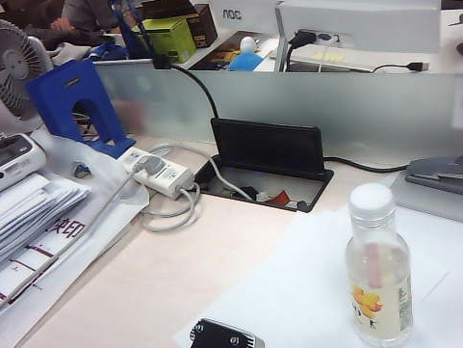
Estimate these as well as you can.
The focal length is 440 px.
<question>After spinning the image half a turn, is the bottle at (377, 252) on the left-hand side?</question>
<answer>yes</answer>
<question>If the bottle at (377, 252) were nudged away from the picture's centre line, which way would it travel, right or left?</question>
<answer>right</answer>
